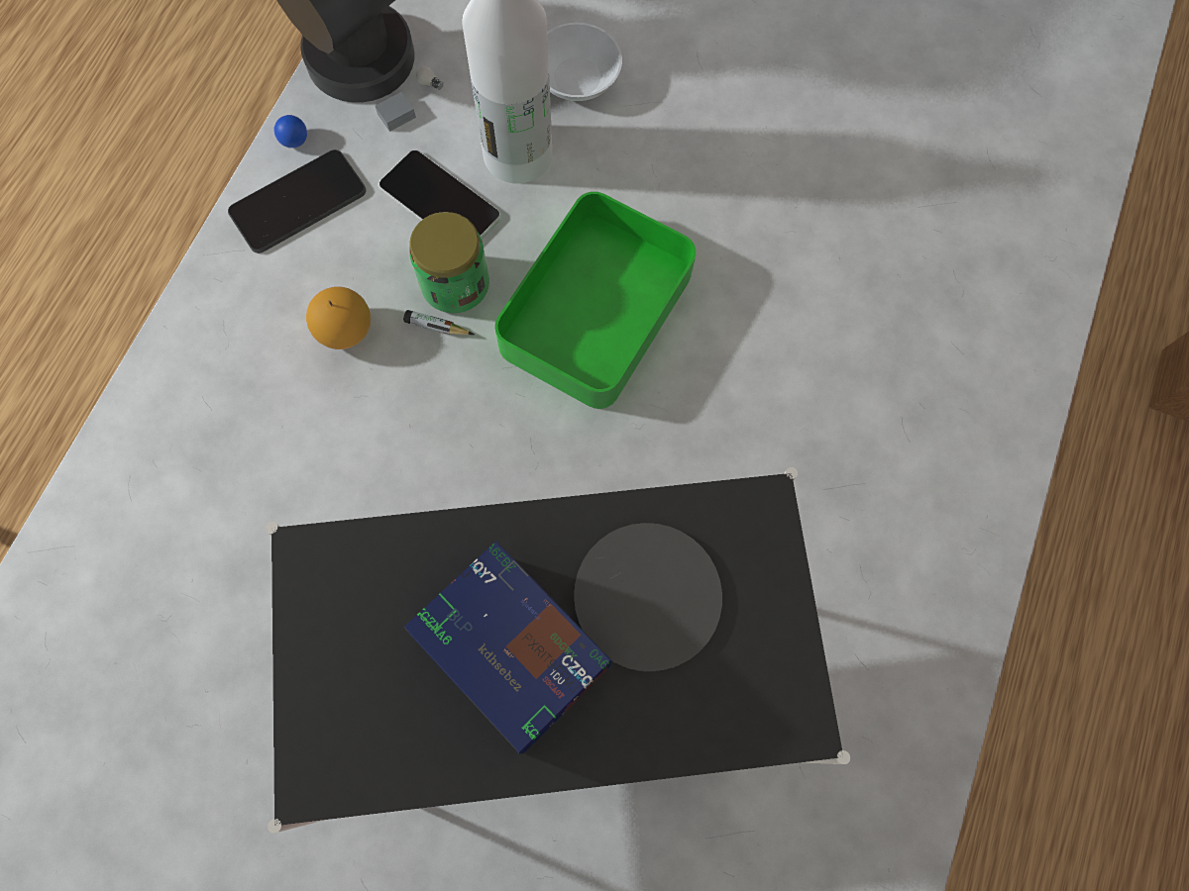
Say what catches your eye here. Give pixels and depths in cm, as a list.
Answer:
- coaster (648,597): 61.3 cm
- ball (290,131): 118.6 cm

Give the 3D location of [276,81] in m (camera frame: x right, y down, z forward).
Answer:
(-0.748, -0.857, 2.262)

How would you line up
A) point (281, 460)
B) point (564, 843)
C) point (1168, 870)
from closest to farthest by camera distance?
1. point (564, 843)
2. point (281, 460)
3. point (1168, 870)

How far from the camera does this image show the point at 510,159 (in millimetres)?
1161

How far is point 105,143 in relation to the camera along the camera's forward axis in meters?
2.203

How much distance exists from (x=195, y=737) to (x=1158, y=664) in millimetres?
1759

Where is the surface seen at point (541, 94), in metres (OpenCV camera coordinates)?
(-0.059, -0.393, 1.074)

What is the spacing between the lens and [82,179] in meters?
2.173

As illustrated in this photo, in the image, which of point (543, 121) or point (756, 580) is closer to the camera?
point (756, 580)

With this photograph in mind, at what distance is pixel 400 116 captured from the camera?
121.7cm

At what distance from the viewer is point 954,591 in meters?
1.059

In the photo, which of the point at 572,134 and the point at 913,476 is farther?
the point at 572,134

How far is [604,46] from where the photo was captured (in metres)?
1.248

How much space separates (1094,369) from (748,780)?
4.925 feet

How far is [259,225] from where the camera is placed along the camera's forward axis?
3.857ft

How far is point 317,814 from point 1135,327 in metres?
2.094

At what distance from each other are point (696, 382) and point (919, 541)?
1.015ft

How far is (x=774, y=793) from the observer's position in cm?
99.2
